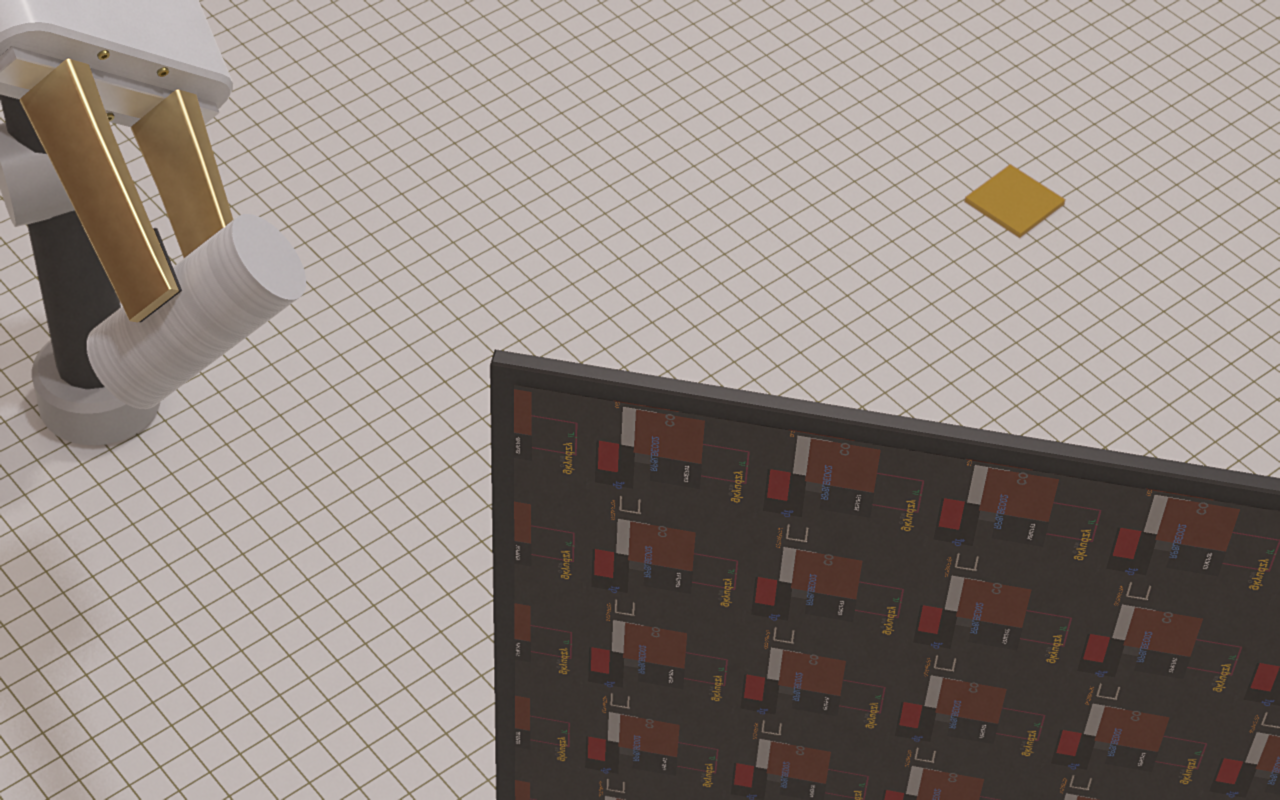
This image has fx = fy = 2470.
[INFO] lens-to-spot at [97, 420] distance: 4.5 feet
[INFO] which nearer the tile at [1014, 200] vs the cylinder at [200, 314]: The cylinder
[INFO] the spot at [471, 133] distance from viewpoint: 5.2 feet
